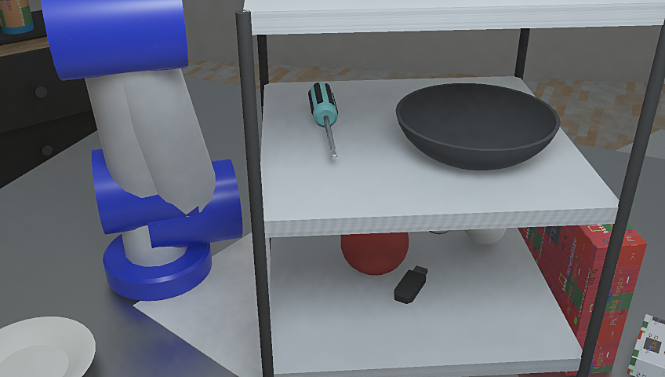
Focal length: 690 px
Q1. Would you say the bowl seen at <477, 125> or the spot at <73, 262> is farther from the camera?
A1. The spot at <73, 262>.

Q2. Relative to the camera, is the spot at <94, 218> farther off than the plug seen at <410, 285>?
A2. Yes.

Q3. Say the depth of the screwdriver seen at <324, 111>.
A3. Approximately 58.8 centimeters.

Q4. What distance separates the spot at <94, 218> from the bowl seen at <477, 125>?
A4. Approximately 66.4 centimeters.

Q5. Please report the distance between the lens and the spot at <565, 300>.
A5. Approximately 74.8 centimeters.

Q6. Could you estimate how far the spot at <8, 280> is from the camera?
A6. Approximately 90.8 centimeters.

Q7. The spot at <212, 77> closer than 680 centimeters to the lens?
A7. Yes.

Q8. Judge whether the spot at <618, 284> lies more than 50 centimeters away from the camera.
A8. Yes.

